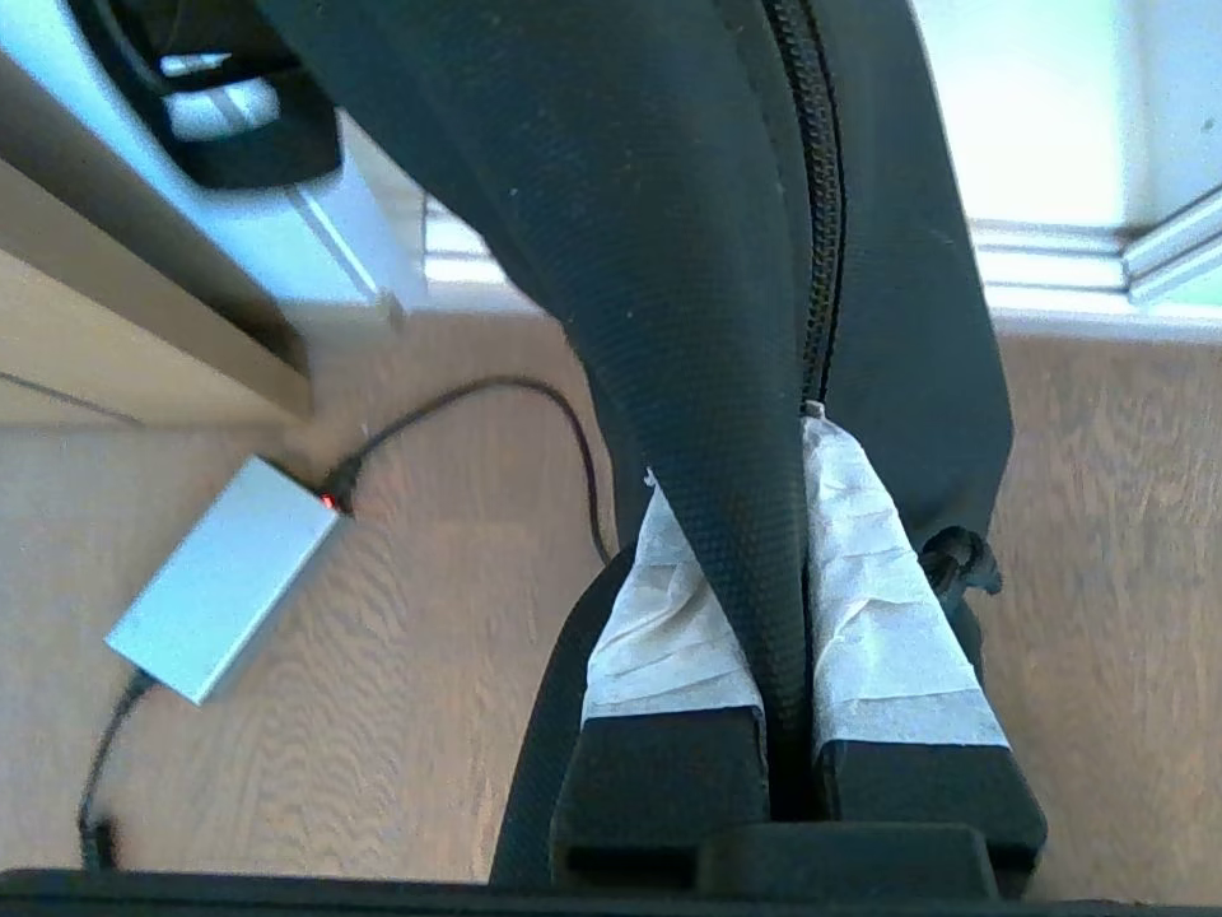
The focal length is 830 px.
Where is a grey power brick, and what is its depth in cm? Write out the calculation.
Position in the image: (222, 581)
Edge pixels: (150, 677), (296, 481)
Span in the image = √((296 − 150)² + (677 − 481)²) = 244 px
True span ≈ 21.8 cm
Distance = focal length × true span / span in the image = 830 × 21.8 / 244 = 74.2 cm
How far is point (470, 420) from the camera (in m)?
0.875
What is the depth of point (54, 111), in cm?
48.0
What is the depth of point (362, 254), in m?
0.722
